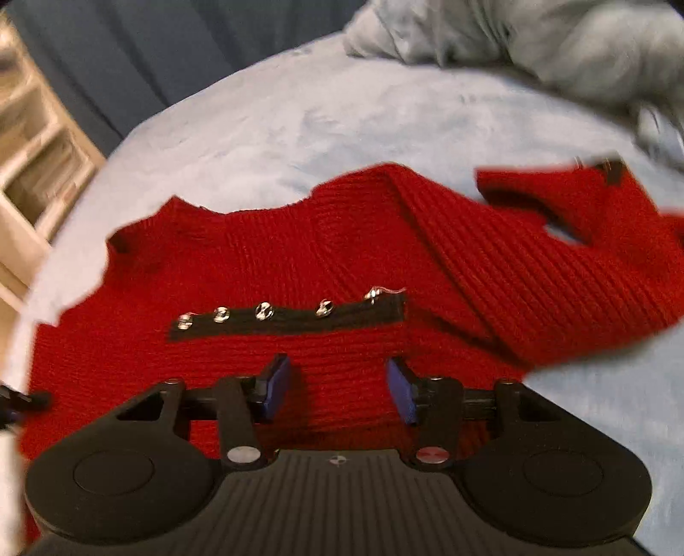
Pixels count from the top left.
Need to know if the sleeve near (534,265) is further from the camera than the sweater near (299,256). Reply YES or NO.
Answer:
NO.
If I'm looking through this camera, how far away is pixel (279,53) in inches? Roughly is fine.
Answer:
Somewhere near 33 in.
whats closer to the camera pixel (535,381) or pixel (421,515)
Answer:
That would be pixel (421,515).
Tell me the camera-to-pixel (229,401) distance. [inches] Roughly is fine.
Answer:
It's 3 in away.
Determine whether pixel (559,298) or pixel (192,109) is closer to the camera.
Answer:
That would be pixel (559,298).
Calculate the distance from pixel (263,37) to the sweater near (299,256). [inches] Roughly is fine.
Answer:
39 in or so.
